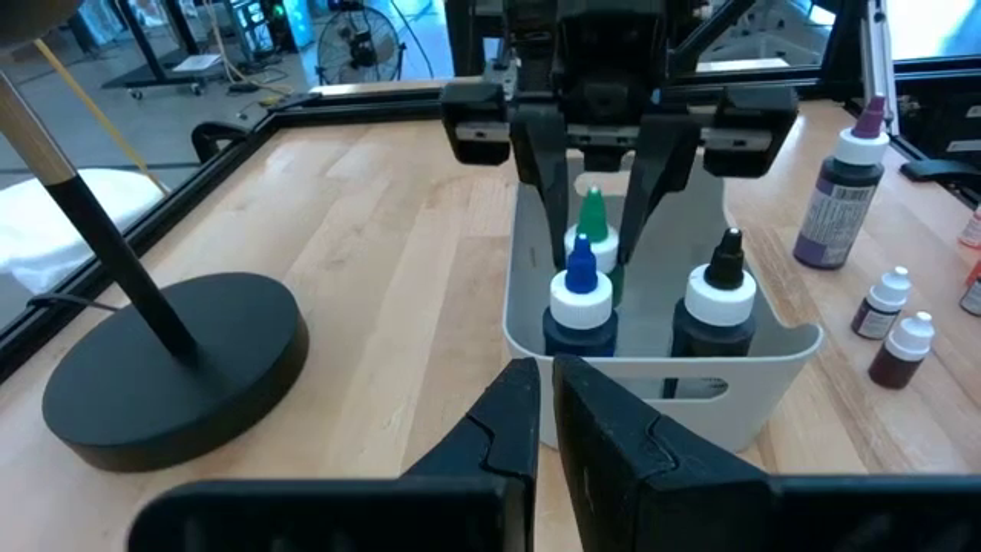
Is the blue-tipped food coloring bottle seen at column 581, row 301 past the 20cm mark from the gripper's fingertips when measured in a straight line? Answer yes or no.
no
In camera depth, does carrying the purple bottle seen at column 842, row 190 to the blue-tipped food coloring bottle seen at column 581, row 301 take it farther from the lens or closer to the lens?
closer
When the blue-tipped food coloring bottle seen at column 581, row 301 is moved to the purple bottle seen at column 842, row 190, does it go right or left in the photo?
right
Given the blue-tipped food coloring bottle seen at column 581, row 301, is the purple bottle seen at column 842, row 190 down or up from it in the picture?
up
